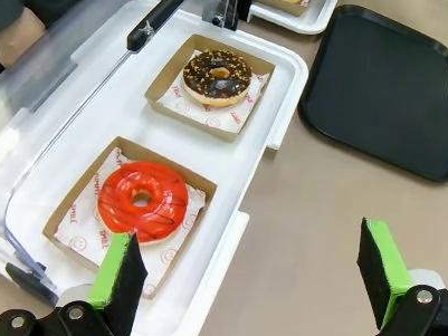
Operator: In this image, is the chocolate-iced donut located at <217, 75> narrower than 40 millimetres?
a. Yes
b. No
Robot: b
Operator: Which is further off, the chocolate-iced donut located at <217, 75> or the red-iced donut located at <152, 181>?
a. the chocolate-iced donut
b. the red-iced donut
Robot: a
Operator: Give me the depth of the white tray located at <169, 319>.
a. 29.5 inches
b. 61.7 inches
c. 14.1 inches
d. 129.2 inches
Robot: c
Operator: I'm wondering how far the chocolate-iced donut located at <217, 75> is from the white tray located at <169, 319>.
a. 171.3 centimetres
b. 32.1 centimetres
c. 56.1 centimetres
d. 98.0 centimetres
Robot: b
